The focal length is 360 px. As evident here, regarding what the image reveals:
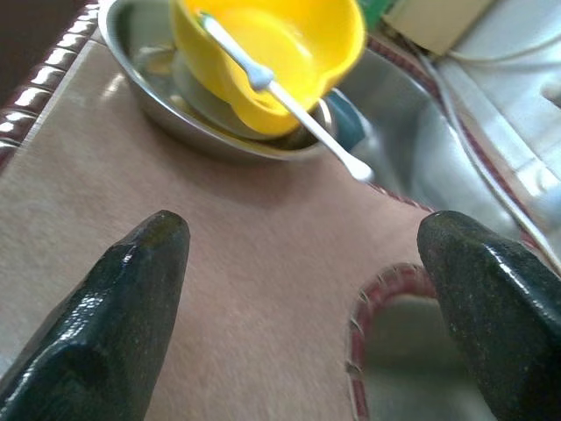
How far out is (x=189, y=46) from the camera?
6.79 inches

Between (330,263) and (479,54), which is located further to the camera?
(479,54)

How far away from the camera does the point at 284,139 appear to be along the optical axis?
202 millimetres

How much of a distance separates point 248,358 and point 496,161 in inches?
19.53

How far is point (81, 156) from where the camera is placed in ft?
0.49

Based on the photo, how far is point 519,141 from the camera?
541 mm

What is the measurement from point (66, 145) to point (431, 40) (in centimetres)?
67.8

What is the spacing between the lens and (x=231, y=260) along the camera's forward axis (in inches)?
6.11

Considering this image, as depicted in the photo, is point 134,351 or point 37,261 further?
point 37,261

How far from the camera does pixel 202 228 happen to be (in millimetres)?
158

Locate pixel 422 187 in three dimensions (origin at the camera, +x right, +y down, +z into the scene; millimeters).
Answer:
(229, -29, 564)

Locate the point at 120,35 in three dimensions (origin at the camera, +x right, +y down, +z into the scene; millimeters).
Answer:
(-77, -82, 171)

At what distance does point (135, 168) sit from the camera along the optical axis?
158 millimetres

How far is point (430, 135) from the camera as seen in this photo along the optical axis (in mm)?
583

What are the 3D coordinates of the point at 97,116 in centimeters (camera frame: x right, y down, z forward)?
(-8.6, -4.2, 16.7)

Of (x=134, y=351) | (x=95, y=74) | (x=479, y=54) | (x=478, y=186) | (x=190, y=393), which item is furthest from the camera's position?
(x=479, y=54)

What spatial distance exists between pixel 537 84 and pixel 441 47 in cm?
18.4

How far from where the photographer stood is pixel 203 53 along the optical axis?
168 mm

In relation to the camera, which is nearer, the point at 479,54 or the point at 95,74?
the point at 95,74

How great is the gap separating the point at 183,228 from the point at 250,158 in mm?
85

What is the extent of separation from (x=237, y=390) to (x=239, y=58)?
0.422ft

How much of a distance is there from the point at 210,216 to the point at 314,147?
0.215ft

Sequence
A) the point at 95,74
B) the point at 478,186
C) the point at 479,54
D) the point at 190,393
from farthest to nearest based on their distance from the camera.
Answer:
the point at 479,54
the point at 478,186
the point at 95,74
the point at 190,393
